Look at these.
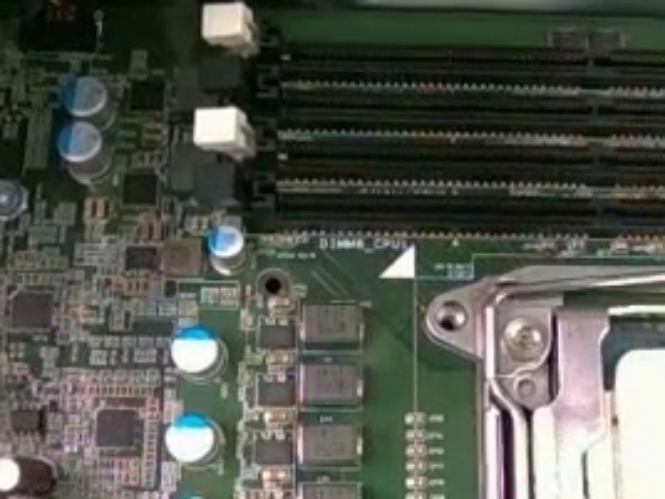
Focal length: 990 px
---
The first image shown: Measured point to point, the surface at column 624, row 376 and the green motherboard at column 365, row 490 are 49 millimeters apart.
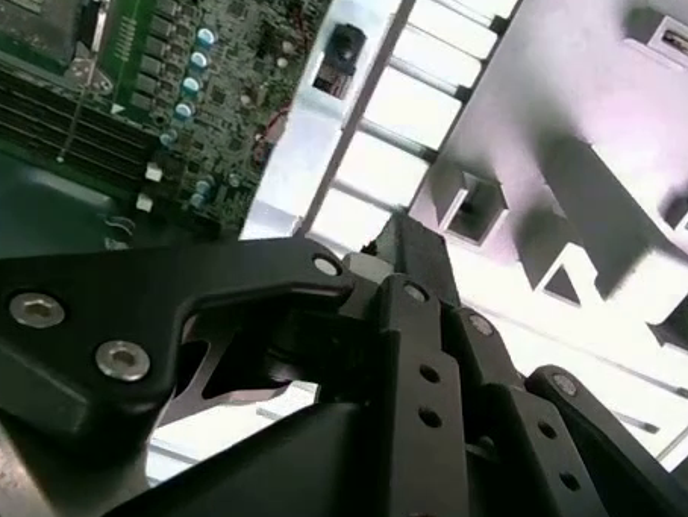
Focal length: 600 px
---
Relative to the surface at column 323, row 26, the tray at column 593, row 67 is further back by 155 millimeters.
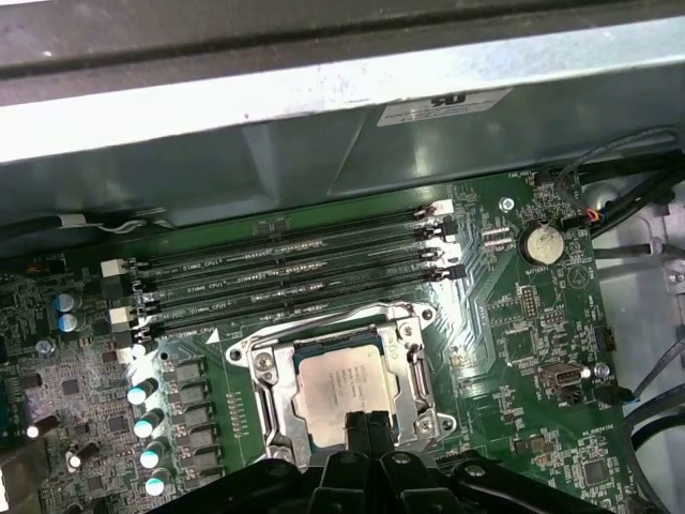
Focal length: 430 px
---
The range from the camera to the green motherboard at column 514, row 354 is 218 millimeters.
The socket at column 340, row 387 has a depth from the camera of 199 millimeters.
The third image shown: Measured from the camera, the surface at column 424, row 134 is 124 millimeters away.
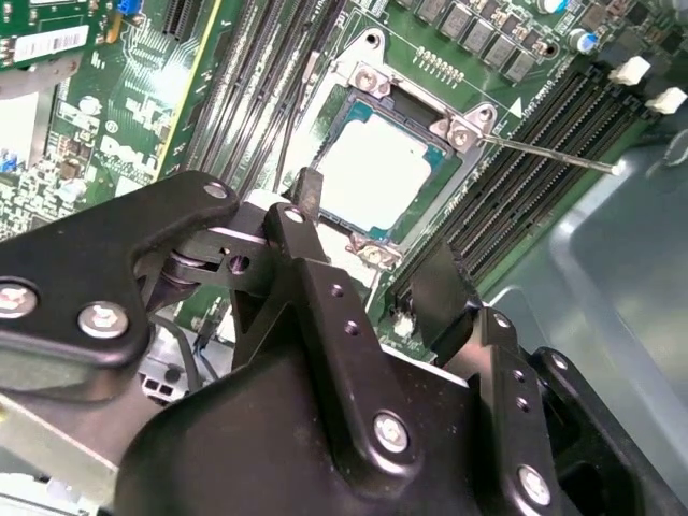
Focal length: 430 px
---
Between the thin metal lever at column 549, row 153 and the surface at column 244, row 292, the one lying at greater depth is the thin metal lever at column 549, row 153.
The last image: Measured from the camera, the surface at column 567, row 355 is 168 millimeters away.
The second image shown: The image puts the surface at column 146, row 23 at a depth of 315 millimeters.
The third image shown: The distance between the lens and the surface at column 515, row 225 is 220 millimeters.
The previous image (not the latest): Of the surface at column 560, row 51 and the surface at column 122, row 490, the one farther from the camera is the surface at column 122, row 490.
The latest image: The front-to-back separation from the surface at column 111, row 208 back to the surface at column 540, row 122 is 94 millimeters.
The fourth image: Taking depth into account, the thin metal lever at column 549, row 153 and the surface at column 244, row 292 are 107 millimeters apart.
